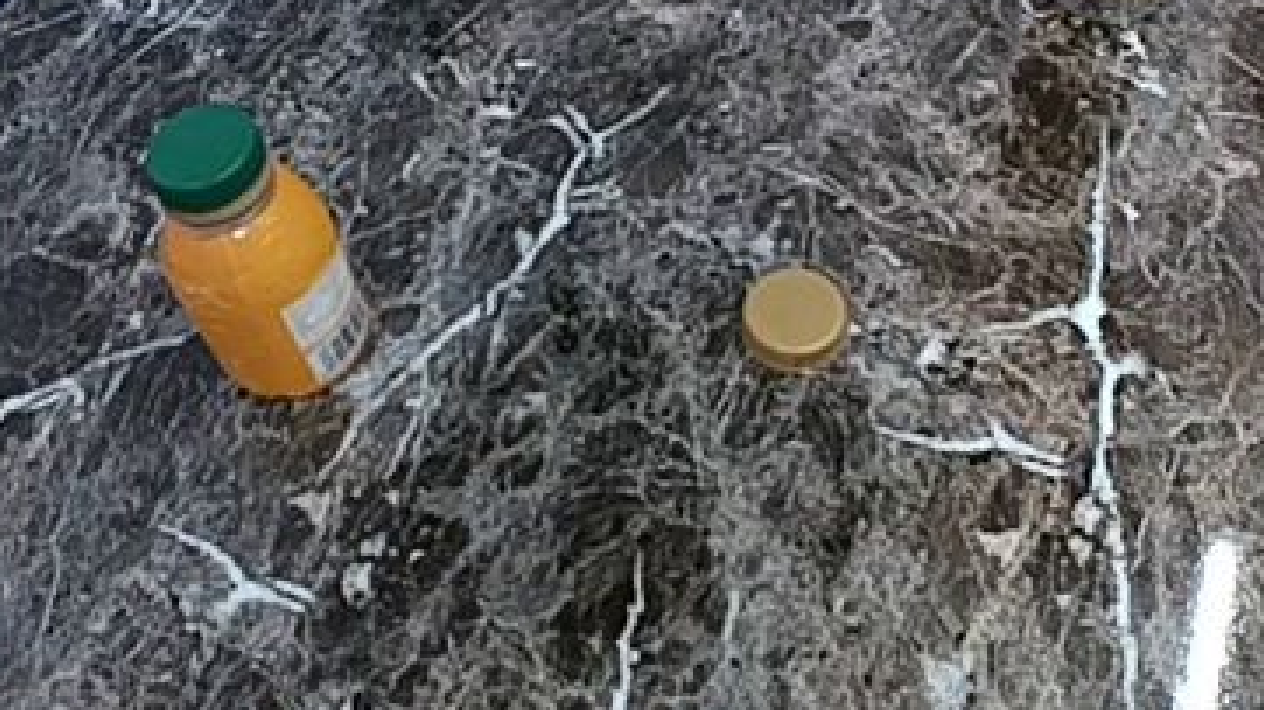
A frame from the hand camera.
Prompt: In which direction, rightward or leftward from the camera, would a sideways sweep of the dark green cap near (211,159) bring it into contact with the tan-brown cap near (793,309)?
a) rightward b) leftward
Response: a

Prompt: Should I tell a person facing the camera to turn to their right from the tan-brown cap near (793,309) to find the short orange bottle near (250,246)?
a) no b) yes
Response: b

